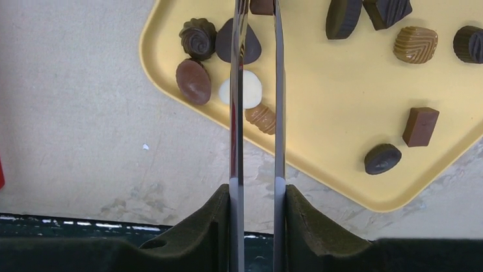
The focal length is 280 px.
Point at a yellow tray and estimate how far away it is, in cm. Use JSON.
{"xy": [354, 89], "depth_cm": 25.1}
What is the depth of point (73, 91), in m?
0.23
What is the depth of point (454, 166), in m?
0.31
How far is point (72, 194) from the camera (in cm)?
28.0
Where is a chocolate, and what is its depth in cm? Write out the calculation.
Location: (475, 45)
Opposite edges: (475, 27), (475, 63)
Size in pixels = 63 - 27 = 36 px
True size ≈ 2.8 cm
Depth = focal length × true size / size in pixels = 280 × 2.8 / 36 = 21.8 cm
